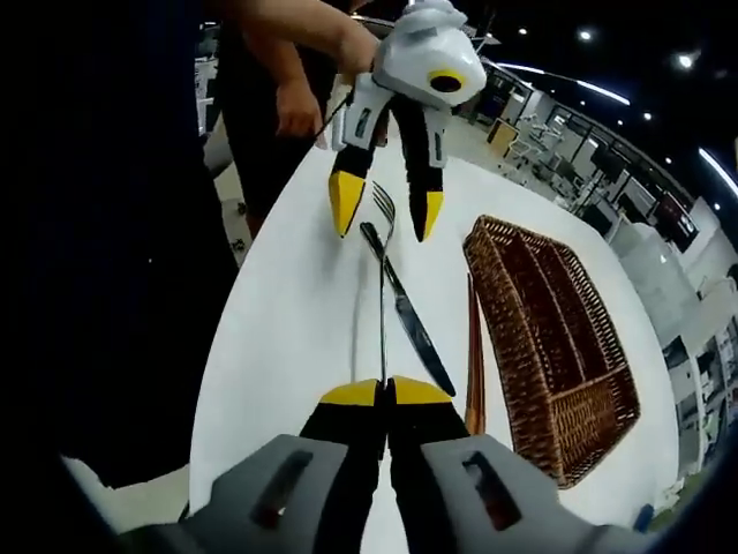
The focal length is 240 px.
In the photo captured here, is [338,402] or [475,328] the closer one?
[338,402]

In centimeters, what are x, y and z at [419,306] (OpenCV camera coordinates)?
(4.0, 3.8, 25.1)

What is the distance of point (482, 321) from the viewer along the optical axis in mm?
260

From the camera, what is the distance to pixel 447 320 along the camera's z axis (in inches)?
9.83

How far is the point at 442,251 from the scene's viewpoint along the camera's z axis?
324 millimetres

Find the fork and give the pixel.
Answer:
(382,294)

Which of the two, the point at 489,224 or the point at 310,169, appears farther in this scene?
the point at 310,169

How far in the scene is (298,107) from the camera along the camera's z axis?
1.218ft

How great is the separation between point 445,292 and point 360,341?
0.394 feet

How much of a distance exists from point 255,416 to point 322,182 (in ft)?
1.08

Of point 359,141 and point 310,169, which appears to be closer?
point 359,141

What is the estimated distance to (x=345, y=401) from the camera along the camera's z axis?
0.09m

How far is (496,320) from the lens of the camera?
24.4 centimetres

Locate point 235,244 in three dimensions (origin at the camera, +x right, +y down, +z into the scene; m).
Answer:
(-0.738, -0.134, 1.072)

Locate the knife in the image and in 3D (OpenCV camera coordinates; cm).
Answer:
(409, 314), at (2.9, 4.4, 23.9)

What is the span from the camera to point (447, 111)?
0.18m

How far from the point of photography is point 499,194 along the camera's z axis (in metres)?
0.55

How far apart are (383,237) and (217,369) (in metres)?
0.24

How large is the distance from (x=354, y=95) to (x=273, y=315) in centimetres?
19.6
